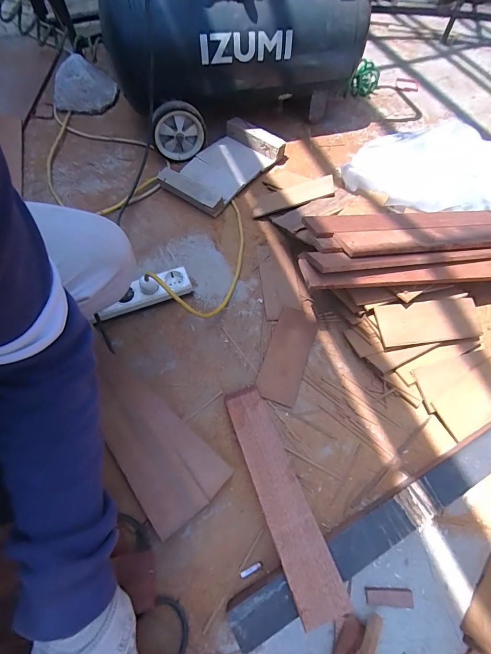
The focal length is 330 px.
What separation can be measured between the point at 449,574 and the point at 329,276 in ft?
1.59

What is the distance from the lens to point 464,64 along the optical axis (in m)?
1.26

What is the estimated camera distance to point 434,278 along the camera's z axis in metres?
0.61

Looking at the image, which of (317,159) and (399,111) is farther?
(399,111)

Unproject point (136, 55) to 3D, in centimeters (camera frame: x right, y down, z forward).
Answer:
(-25.2, -62.9, 77.3)

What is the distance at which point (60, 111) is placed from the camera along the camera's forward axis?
1.01 metres

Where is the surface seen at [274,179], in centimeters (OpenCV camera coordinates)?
(7.8, -39.3, 88.9)

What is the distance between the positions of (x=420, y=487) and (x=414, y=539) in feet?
0.31

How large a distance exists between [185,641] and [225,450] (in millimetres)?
247

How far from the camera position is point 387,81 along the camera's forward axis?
121.6cm

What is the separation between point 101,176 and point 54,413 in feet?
2.64

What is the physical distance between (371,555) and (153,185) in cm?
90.0

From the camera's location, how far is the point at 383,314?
630 millimetres

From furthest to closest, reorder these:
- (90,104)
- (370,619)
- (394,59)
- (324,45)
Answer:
(394,59), (90,104), (324,45), (370,619)

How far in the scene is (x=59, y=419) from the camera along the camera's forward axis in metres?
0.29

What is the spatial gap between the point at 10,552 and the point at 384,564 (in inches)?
19.14

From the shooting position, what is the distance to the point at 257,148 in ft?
3.02

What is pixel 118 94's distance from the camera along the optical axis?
1.02 m

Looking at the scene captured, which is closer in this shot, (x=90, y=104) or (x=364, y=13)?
(x=364, y=13)

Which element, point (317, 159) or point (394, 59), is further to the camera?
point (394, 59)

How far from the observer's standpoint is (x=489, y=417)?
1.979 feet

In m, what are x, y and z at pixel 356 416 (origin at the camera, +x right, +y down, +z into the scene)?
(0.202, 0.162, 0.606)

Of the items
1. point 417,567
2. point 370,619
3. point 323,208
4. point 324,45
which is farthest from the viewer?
point 324,45
